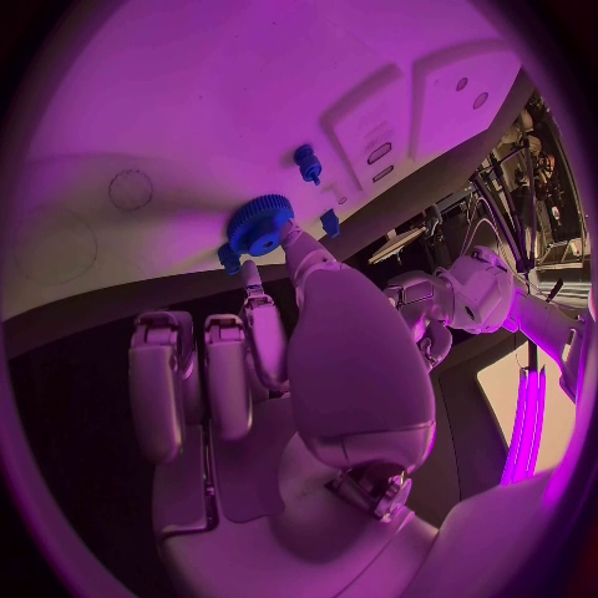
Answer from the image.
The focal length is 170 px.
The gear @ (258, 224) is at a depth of one hundred twenty-eight millimetres.
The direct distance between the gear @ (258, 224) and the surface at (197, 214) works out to forty-eight millimetres.
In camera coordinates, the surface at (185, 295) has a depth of two hundred twenty-seven millimetres.
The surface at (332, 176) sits one hundred thirty-four millimetres from the camera.
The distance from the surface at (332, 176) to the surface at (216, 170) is one hundred millimetres.
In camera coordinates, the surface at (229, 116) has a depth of fifty-five millimetres.
